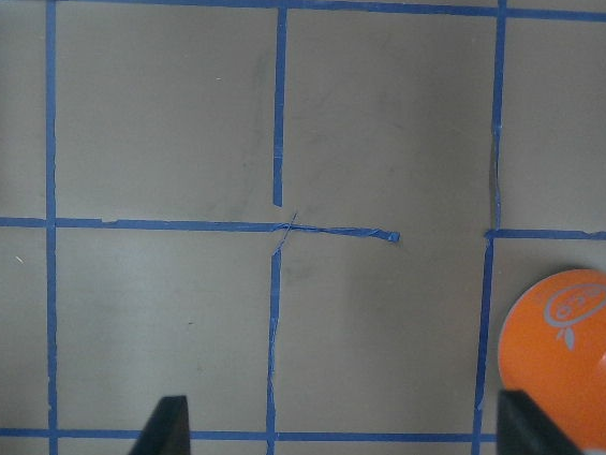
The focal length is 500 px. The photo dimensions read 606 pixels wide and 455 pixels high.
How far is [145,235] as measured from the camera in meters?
0.540

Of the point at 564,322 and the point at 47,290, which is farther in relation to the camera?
the point at 47,290

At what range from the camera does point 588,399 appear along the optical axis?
400 millimetres

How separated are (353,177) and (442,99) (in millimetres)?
129

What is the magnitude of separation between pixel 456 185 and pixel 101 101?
394 mm

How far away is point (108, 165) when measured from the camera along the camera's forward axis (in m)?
0.533

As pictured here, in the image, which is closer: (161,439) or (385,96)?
(161,439)

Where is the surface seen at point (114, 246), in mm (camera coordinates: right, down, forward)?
(-205, 20, 540)

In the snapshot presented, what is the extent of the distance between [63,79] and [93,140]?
70mm

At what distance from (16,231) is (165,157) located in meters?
0.179

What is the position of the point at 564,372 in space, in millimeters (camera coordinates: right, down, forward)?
(226, 126, 431)

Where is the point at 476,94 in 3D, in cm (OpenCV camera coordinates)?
(18.9, -14.5, 54.3)

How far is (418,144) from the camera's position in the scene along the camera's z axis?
544 millimetres

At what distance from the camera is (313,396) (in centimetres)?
56.1

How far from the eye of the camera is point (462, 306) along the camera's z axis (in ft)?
1.836

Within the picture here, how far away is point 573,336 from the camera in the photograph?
439 mm

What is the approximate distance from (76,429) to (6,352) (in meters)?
0.114

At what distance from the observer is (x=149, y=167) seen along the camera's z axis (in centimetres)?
53.5

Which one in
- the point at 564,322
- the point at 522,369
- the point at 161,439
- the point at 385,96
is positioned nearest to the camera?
the point at 161,439

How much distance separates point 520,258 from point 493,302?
0.058 metres

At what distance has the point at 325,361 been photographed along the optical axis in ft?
1.832

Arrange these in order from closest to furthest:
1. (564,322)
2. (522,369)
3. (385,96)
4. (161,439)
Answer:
(161,439) < (564,322) < (522,369) < (385,96)

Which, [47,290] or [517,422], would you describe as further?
[47,290]
